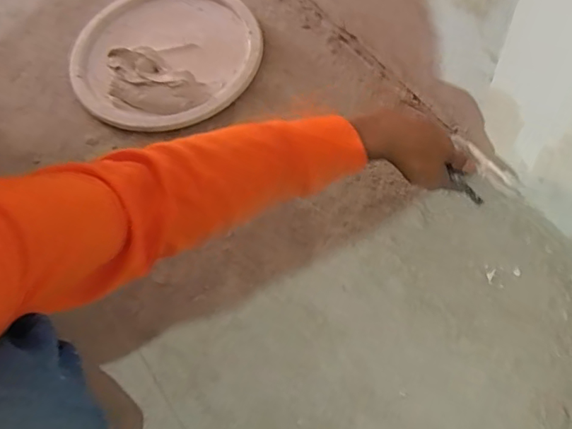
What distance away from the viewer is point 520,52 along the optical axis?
0.462 meters

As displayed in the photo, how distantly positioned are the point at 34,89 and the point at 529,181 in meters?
0.746

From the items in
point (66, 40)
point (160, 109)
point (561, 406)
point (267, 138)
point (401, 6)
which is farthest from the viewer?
point (66, 40)

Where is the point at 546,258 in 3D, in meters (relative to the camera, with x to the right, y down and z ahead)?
(0.336, 0.057, 0.594)

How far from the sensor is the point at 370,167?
678mm

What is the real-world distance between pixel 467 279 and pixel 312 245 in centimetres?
20.5

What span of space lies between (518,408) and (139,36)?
784 mm

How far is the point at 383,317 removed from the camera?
1.964 ft

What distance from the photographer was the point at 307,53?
789 mm

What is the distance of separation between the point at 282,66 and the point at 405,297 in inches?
16.48

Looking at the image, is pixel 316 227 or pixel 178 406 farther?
pixel 316 227

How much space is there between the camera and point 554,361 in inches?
21.68

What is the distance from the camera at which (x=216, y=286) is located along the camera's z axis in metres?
0.634

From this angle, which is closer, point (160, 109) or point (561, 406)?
point (561, 406)

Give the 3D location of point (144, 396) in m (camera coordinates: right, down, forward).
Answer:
(-0.160, 0.209, 0.594)

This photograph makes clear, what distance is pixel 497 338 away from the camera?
1.880 ft

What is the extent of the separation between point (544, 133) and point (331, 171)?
9.73 inches

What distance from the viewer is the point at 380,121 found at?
1.624 feet

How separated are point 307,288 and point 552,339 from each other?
30.5 centimetres

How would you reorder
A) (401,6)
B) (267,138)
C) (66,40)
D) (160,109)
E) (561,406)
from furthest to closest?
(66,40) → (160,109) → (401,6) → (561,406) → (267,138)

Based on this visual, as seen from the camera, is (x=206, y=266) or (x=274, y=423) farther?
(x=206, y=266)

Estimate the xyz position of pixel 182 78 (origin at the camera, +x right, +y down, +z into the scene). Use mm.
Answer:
(-156, -208, 751)

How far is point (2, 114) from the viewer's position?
2.563 feet
